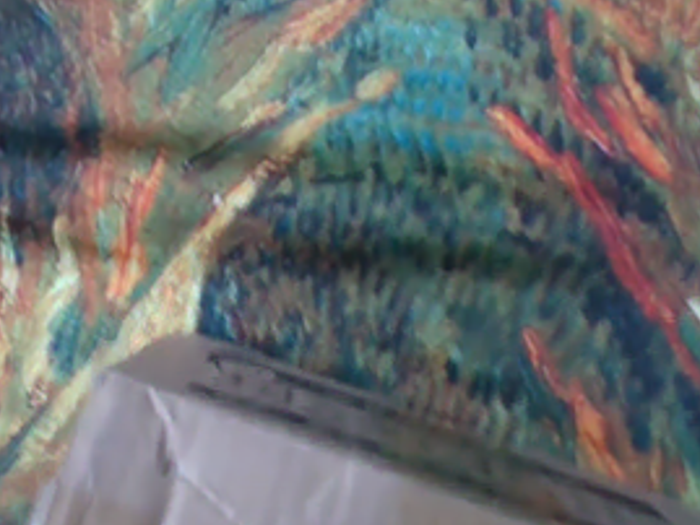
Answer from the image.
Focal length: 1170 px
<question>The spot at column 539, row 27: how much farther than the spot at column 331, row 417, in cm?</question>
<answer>9.1</answer>
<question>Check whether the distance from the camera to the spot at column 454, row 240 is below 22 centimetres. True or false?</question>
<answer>false</answer>
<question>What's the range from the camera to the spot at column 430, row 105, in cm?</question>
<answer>43.3</answer>
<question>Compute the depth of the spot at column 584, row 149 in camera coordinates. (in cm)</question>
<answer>43.4</answer>
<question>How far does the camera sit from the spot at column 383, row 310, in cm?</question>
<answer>43.5</answer>
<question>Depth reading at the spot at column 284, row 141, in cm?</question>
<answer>42.9</answer>
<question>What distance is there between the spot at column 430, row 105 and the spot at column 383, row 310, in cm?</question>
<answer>7.7</answer>
